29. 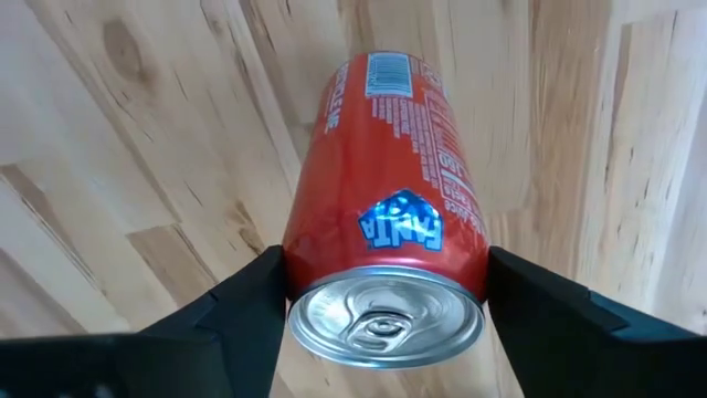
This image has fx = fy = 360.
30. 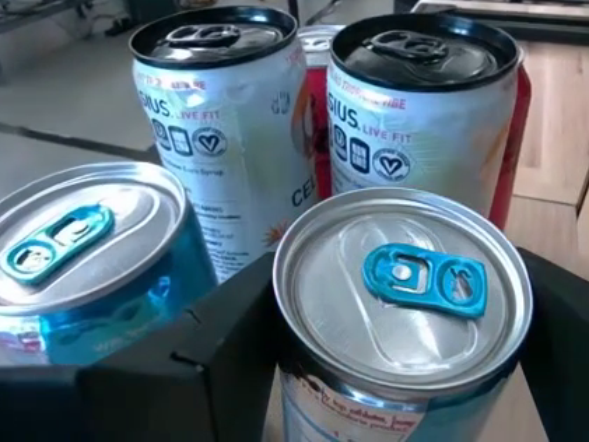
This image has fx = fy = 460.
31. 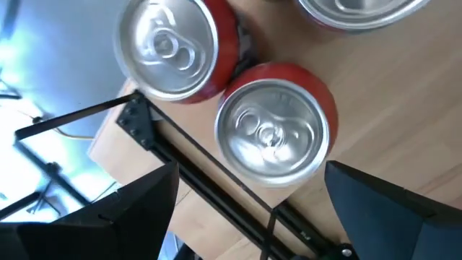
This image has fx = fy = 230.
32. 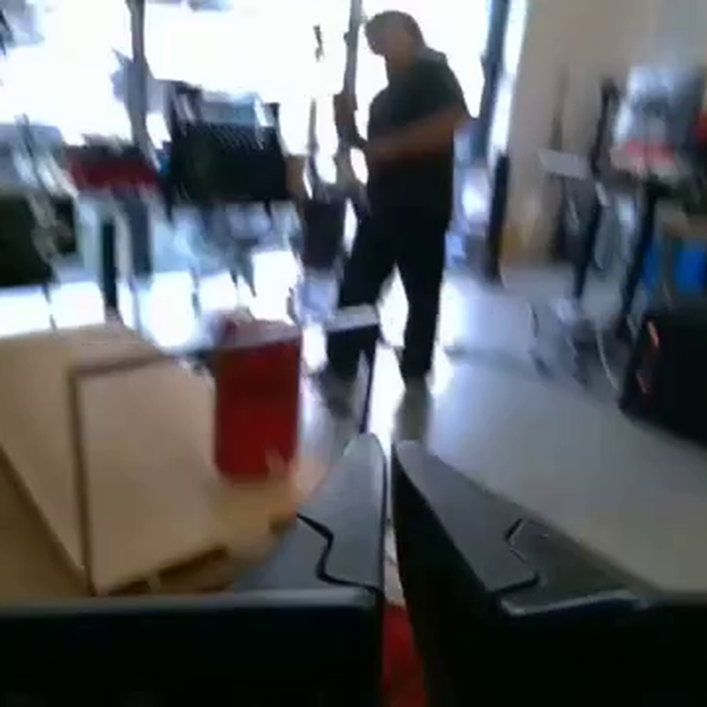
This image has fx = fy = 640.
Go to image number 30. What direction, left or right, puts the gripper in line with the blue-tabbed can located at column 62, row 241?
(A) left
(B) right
(A) left
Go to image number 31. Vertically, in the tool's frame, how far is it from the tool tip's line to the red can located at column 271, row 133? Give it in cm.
0.4 cm up
